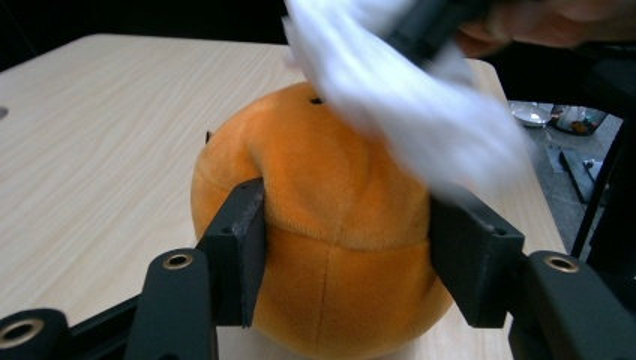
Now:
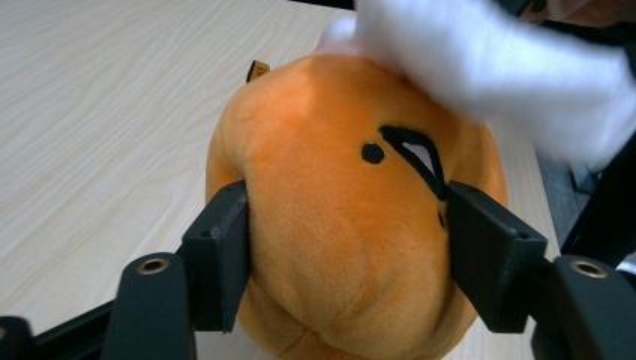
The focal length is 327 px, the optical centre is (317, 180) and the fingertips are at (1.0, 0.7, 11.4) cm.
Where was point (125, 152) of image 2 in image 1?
[138, 198]
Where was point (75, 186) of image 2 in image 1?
[93, 235]
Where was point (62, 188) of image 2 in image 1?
[80, 237]
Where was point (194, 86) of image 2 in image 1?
[200, 131]
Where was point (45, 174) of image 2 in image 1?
[64, 225]
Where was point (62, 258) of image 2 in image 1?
[82, 307]
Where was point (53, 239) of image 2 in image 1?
[73, 288]
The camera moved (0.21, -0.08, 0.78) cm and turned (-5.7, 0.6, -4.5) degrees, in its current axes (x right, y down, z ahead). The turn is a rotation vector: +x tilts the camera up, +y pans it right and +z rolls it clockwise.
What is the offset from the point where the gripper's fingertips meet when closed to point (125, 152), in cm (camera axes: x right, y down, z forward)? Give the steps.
In image 1: (138, 198)
Lens distortion: small
Without the rotation = (138, 198) rotated by (5.7, -0.6, 4.5) degrees = (134, 151)
Shift in x = 134 - 125 = 9 px, too small to triangulate
Depth by eye: about 22.6 cm
Right of the camera = (x - centre x) * depth / focal length = (125 - 317) * 22.6 / 327 = -13.3 cm
Down from the camera = (y - centre y) * depth / focal length = (152 - 180) * 22.6 / 327 = -1.9 cm
From the fingertips = (right, down, depth) - fingertips = (-13.3, -1.9, 22.6) - (1.0, 0.7, 11.4) = (-14.3, -2.6, 11.2) cm
Between the fingers? no
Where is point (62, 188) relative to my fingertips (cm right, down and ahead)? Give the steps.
In image 1: (80, 237)
Lens distortion: small
Without the rotation = (80, 237) rotated by (5.7, -0.6, 4.5) degrees = (75, 186)
Shift in x = 75 - 62 = 13 px
Pixels from centre = 75 - 317 = -242 px
Depth = (focal length * move right - pixels from centre * move ahead) / shift = (327 * 0.21 - (-242) * 0.78) / 13 = (68.67 - (-188.76)) / 13 = 257.43 / 13 = 19.8 cm
Right of the camera: about -15.7 cm
Down from the camera: about 0.5 cm
From the fingertips = (right, down, depth) - fingertips = (-15.7, 0.5, 19.8) - (1.0, 0.7, 11.4) = (-16.7, -0.2, 8.4) cm
Between the fingers? no
